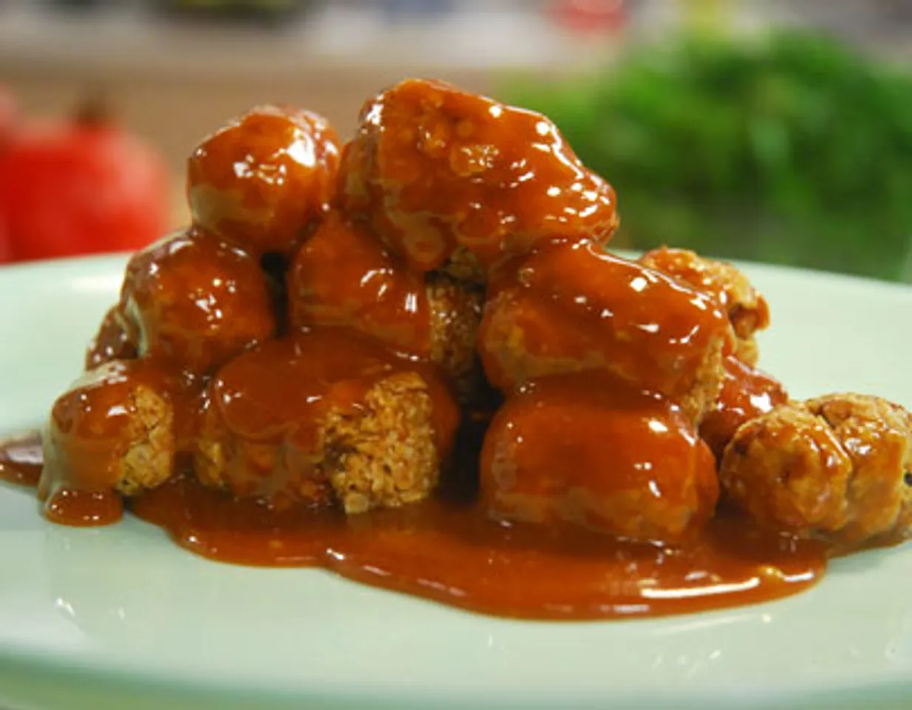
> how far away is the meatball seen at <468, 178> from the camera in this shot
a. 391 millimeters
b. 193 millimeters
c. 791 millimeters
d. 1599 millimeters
a
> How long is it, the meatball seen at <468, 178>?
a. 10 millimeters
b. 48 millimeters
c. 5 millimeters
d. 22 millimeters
b
